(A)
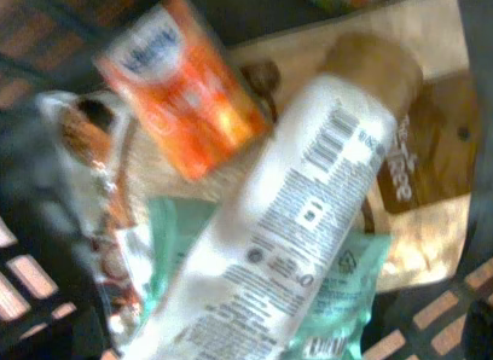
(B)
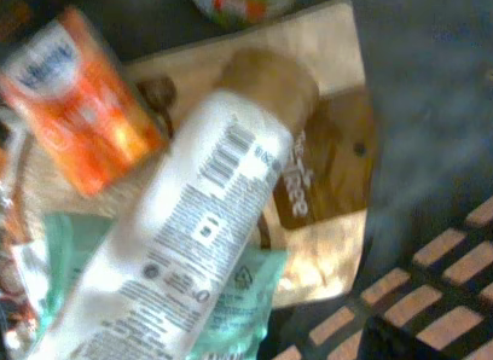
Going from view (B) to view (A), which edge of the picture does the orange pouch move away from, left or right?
left

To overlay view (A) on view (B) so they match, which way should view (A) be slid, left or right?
left

